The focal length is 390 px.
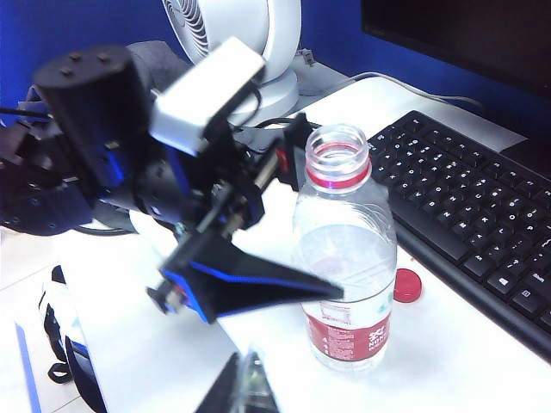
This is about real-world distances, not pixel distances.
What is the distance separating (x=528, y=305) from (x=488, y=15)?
0.25m

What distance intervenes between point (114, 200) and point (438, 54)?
340 millimetres

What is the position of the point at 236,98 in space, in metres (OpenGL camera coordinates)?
(-0.022, 0.054, -0.197)

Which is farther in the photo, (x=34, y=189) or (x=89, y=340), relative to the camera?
(x=89, y=340)

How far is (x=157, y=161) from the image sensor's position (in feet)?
0.83

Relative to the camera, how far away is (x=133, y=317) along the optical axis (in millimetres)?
450

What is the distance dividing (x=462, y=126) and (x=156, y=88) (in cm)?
42.6

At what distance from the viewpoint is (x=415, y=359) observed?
1.077 ft

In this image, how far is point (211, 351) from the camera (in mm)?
404

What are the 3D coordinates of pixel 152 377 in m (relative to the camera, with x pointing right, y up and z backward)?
(-0.128, -0.173, -0.395)

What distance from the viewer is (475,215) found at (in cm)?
38.8

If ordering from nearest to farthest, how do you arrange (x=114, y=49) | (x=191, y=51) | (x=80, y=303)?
(x=114, y=49) < (x=80, y=303) < (x=191, y=51)

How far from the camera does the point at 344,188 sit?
0.617ft

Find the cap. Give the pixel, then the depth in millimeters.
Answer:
(407, 286), 367 millimeters

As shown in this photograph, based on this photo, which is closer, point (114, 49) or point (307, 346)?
point (114, 49)

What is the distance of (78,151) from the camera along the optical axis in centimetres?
24.8

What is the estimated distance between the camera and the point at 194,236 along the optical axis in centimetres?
21.2

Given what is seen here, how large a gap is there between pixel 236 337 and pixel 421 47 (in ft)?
1.15
